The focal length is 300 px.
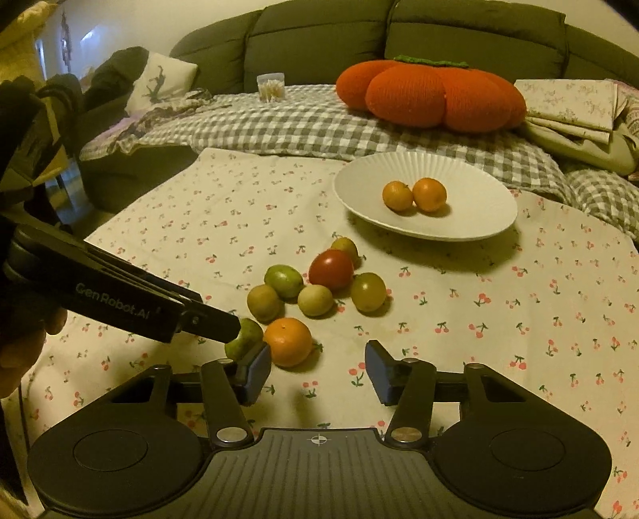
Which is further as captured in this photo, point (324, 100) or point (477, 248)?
point (324, 100)

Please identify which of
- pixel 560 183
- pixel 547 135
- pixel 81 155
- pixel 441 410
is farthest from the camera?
pixel 81 155

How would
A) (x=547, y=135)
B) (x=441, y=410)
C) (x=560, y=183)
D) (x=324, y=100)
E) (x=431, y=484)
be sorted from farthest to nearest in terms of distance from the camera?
(x=324, y=100), (x=547, y=135), (x=560, y=183), (x=441, y=410), (x=431, y=484)

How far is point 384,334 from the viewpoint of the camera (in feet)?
0.717

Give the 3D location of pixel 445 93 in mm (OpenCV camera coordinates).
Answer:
(189, -277, 361)

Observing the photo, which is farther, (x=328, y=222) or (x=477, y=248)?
(x=328, y=222)

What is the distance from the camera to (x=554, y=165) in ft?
1.244

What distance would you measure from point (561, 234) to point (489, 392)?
35.0cm

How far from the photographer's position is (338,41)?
78.8cm

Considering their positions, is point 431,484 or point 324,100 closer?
point 431,484

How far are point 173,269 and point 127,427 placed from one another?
0.913 feet

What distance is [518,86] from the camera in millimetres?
526

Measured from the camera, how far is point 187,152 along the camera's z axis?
2.013 feet

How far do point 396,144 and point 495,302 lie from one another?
30.7 centimetres

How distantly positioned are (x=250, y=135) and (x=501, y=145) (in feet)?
1.513

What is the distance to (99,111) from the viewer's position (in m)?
1.001

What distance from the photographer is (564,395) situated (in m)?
0.153

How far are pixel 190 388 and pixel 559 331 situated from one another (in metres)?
0.273

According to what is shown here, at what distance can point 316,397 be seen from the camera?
186 mm

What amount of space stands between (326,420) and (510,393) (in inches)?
5.11

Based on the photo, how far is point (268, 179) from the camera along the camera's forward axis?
1.462 feet

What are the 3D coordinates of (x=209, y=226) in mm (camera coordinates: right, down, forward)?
(-143, -64, 359)

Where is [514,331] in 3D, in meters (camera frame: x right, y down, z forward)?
(0.158, 0.045, 0.204)
